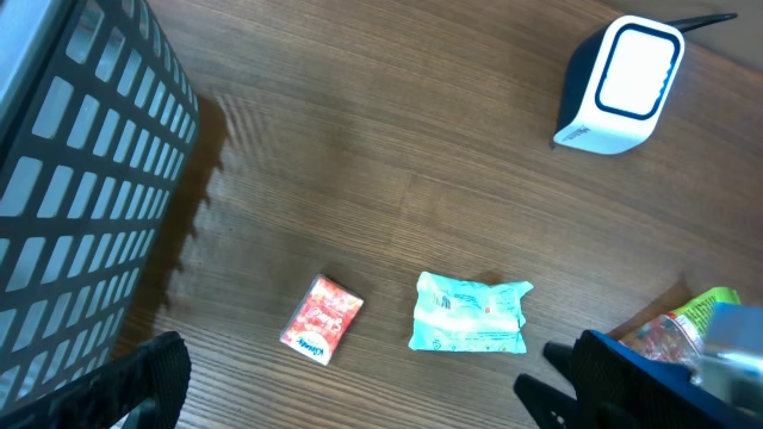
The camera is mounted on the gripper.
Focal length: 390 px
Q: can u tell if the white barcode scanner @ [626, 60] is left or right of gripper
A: Right.
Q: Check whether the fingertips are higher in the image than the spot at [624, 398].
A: Yes.
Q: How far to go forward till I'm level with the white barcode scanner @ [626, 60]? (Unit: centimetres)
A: Approximately 34 centimetres.
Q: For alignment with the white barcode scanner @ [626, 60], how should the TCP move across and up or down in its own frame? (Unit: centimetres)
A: Right by 24 centimetres / up by 4 centimetres.
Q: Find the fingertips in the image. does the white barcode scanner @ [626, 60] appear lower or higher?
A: Higher.
